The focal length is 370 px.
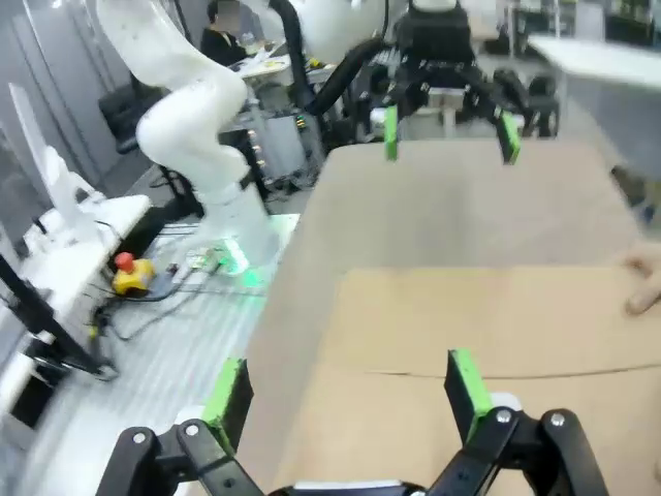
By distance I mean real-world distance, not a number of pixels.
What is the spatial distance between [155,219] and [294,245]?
2.985ft

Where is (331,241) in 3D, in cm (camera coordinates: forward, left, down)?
(58.3, 0.0, -2.4)

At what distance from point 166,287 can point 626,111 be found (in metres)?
3.882

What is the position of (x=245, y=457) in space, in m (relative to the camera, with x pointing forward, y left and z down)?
(0.351, 0.091, 0.212)

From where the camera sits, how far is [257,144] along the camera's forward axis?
2178 mm

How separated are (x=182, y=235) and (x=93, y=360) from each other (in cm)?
43.4

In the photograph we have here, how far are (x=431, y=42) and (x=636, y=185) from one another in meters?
2.041

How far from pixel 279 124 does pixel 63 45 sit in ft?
6.242

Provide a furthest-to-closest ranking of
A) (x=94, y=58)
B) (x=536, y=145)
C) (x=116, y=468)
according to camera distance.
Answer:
(x=94, y=58) → (x=536, y=145) → (x=116, y=468)

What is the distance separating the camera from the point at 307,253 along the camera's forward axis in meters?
0.574

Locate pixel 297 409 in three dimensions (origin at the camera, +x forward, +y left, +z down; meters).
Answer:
(0.383, 0.036, 0.166)

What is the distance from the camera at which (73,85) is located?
85.03 inches

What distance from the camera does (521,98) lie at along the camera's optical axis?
10.20 inches

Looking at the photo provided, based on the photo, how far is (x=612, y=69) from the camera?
3.432ft

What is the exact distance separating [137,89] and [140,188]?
94.1 cm

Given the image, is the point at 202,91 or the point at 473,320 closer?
the point at 473,320

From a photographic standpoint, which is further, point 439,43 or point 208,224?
point 208,224

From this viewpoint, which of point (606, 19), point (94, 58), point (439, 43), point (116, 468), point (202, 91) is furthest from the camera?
point (606, 19)

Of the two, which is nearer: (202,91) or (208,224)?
(202,91)

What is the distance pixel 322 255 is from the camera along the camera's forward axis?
0.562 meters

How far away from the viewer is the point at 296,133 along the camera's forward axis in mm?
2159

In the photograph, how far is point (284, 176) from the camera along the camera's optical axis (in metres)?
2.310

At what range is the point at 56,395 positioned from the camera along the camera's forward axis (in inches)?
23.65
